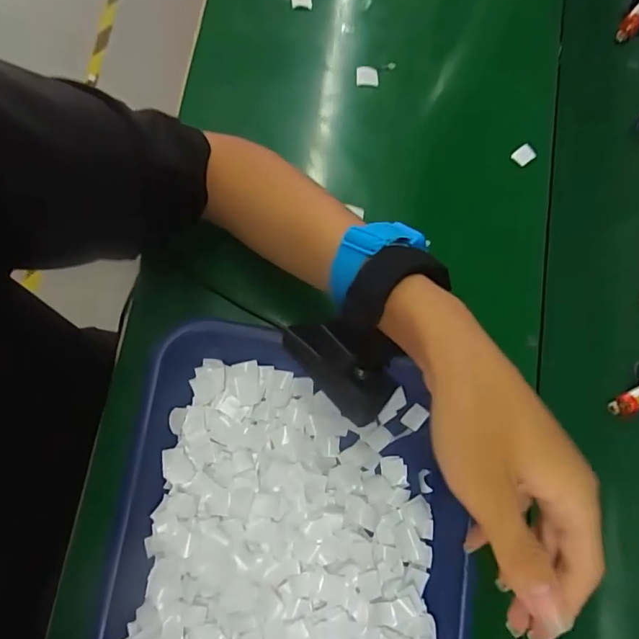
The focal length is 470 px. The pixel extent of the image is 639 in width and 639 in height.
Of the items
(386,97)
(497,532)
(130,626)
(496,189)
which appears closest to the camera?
(497,532)

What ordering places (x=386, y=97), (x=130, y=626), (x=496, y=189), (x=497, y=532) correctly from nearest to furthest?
(x=497, y=532) → (x=130, y=626) → (x=386, y=97) → (x=496, y=189)

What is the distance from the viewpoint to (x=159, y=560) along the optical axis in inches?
12.60

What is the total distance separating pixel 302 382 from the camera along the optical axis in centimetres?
37.0

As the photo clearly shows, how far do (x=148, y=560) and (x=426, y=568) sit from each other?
20.2 cm

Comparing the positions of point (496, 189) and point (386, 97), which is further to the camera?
point (496, 189)

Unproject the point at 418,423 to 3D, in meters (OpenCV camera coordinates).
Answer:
(0.080, 0.085, 0.365)

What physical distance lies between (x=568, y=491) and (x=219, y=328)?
0.834 feet

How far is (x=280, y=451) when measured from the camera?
0.351 m

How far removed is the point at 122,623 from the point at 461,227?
1.811 feet

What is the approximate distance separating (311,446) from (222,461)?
0.068 m

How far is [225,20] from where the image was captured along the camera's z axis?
48.7 cm

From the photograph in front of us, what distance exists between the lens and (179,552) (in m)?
0.320

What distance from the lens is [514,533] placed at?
194mm

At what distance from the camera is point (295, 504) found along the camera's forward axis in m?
0.335

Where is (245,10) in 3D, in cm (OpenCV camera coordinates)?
(-6.9, -29.0, 49.1)

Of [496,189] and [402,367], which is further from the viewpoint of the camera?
[496,189]

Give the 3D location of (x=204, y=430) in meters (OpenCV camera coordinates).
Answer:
(-0.086, 0.085, 0.350)

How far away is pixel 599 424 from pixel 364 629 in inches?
15.49

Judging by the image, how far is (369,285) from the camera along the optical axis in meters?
0.247

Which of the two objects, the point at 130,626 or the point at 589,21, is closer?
the point at 130,626

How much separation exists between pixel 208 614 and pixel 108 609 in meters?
0.066

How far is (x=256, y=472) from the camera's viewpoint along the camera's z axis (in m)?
0.343
